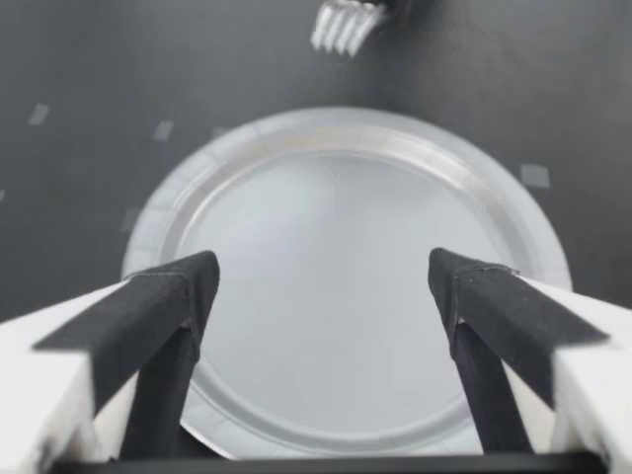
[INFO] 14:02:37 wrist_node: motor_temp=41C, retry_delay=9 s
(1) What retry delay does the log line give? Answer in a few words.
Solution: 9 s
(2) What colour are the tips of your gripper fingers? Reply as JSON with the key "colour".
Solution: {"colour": "black"}
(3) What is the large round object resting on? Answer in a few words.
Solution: A dark, flat surface
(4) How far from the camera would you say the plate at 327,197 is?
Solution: ~41.6 centimeters
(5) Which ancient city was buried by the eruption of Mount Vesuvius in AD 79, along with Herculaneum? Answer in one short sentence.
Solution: Pompeii was buried by the eruption.
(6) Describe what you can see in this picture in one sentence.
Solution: A round, silvery-grey plate lies on a dark surface between two gripper fingers, with a shiny pronged object near the top edge.
